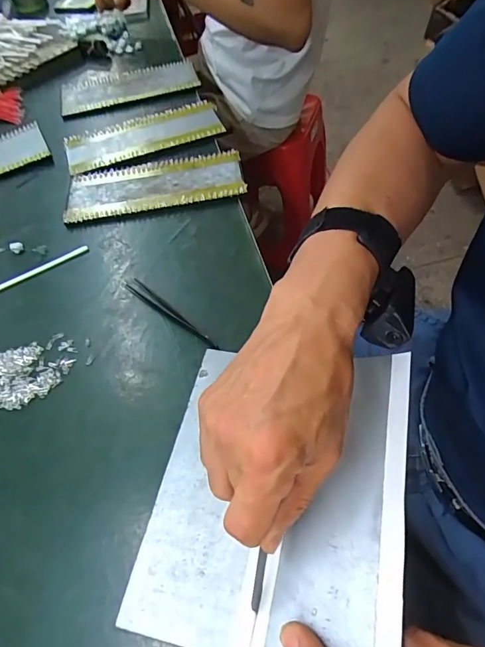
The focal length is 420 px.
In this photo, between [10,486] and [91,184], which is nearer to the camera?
[10,486]

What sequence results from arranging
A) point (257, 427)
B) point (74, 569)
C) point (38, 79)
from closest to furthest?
point (257, 427) → point (74, 569) → point (38, 79)

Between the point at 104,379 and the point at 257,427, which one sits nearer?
the point at 257,427

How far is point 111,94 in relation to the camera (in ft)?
1.98

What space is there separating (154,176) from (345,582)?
445 mm

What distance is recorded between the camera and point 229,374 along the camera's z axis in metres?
0.24

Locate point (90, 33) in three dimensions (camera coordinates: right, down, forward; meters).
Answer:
(-0.247, -0.470, 0.722)

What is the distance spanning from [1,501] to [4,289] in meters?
0.21

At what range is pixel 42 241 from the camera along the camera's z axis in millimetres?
451

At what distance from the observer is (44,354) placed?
36.7 cm

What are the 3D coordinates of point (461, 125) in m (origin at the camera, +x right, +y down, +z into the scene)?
(0.146, -0.131, 0.285)

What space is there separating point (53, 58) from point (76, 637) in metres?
0.73

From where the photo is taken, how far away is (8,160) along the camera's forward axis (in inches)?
21.51

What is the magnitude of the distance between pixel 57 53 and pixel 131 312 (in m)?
0.53

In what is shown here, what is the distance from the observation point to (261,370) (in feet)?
0.75

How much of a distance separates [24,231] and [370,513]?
17.08 inches

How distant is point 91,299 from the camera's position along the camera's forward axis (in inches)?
15.71

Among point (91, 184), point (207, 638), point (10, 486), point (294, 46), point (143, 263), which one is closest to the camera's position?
point (207, 638)

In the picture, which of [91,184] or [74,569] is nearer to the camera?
[74,569]

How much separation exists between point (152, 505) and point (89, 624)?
0.07m

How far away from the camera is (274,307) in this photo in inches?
10.07

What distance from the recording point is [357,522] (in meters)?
0.24

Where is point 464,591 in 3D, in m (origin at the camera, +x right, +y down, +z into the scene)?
(0.200, 0.241, 0.354)
